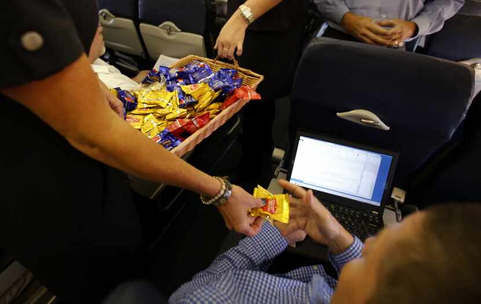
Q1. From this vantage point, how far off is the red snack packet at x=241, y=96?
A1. 98.7 centimeters from the camera.

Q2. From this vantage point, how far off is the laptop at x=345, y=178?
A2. 92.9 centimeters from the camera.

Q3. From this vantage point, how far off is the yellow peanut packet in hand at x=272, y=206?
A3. 77.6 centimeters from the camera.

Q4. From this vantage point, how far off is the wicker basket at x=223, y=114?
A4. 99.2 centimeters from the camera.

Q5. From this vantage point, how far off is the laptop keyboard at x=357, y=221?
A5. 90.4 centimeters from the camera.

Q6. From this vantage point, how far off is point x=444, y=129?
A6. 75.0 centimeters from the camera.

